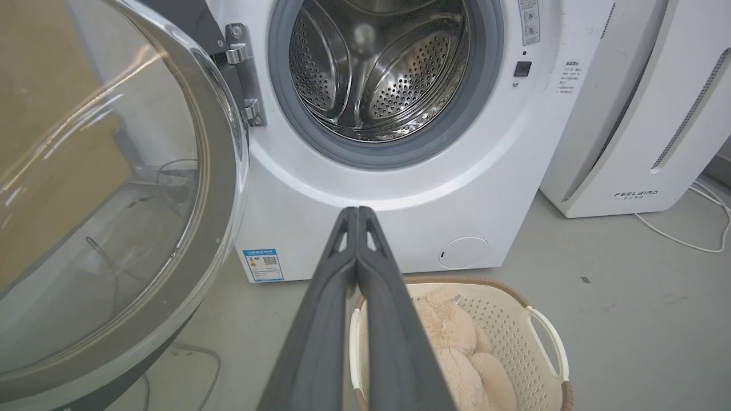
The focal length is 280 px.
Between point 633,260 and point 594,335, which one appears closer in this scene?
point 594,335

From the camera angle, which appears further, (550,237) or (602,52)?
(550,237)

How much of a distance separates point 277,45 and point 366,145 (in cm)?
21.0

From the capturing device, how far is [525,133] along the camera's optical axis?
1.500ft

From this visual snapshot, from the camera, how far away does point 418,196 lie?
53.7 cm

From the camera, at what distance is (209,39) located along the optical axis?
313mm

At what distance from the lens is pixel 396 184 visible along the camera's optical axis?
20.60 inches

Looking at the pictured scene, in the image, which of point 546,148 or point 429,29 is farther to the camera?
point 429,29

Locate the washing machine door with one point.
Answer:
(103, 188)

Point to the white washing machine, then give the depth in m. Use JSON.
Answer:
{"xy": [343, 188], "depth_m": 0.521}

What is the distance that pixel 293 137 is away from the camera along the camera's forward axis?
1.511 ft

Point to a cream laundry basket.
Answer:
(548,331)

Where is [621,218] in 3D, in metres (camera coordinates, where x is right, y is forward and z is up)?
(0.819, 0.842, -0.064)

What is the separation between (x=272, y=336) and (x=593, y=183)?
2.978ft

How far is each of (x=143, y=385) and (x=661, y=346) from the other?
3.404 feet

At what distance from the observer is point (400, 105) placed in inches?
30.28

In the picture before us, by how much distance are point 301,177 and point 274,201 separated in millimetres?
66

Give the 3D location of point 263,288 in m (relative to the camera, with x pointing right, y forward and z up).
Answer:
(-0.237, 0.676, -0.219)

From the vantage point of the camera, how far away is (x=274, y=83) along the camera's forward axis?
1.338 feet

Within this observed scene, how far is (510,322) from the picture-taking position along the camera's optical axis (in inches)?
19.07
